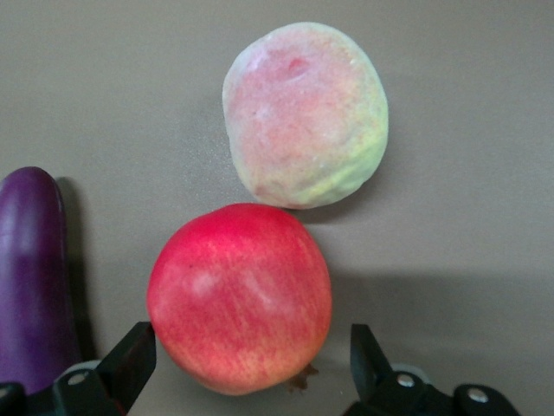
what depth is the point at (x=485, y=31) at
Approximately 18 centimetres.

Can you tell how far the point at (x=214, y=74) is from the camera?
Approximately 20 centimetres.

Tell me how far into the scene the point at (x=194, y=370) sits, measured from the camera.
Approximately 12 centimetres.

